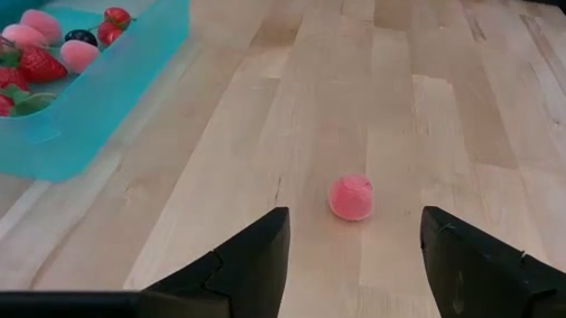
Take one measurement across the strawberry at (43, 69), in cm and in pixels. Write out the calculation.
Real span ~ 2.8 cm
Edges: (43, 49), (43, 82)
Span in the image = 82 - 49 = 33 px
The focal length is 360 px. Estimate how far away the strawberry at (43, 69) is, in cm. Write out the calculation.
Distance = focal length * real span / span in the image = 360 * 2.8 / 33 = 30.5 cm
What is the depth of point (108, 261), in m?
0.22
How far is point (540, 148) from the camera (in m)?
0.35
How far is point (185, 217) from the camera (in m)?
0.25
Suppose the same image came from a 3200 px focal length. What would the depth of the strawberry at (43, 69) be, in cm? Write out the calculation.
Distance = focal length * real span / span in the image = 3200 * 2.8 / 33 = 271.5 cm
